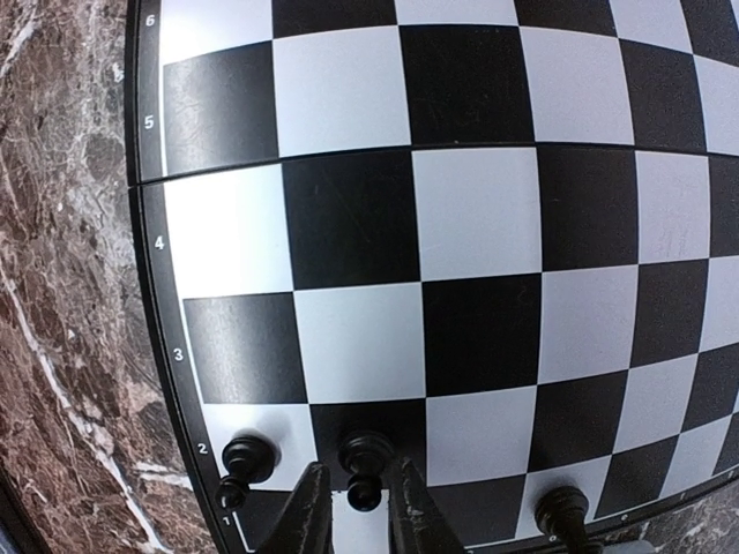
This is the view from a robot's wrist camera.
[INFO] depth to the spot at x=523, y=296: 95 mm
[INFO] distance the spot at x=295, y=323 to the spot at x=89, y=129: 98 mm
[INFO] distance from camera to the spot at x=84, y=127: 106 mm
[INFO] the spot at x=89, y=129 observed depth: 107 mm
[INFO] the spot at x=58, y=162 z-depth: 109 mm
